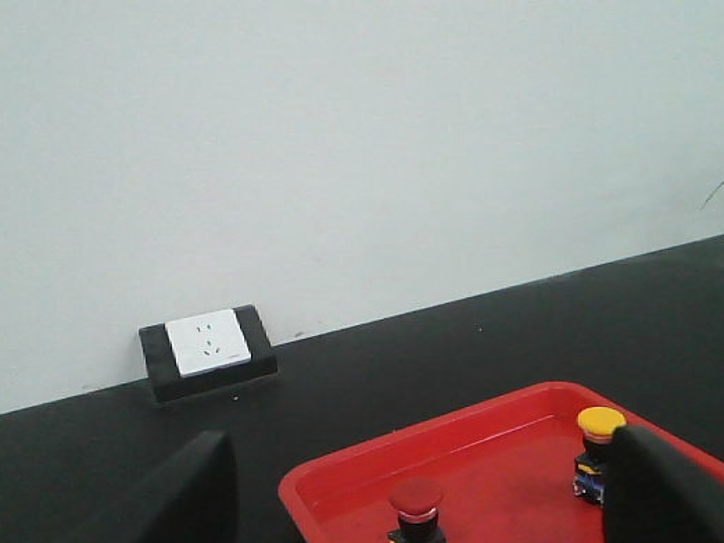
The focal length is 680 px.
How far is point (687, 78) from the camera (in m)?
1.19
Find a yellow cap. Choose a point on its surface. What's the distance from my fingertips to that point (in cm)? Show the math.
Where the fingertips would meet: at (427, 474), depth ≈ 12.0 cm
Yellow cap: at (598, 422), depth ≈ 56.0 cm
Ahead = object depth - fingertip depth = 56.0 - 12.0 = 44.0 cm
Right of the fingertips ≈ 14.0 cm
Down from the fingertips ≈ 6.7 cm
Total distance = √(ahead² + right² + down²) = √(44.0² + 14.0² + 6.7²) = 46.7 cm
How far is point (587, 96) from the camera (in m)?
1.10
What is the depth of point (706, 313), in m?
0.98
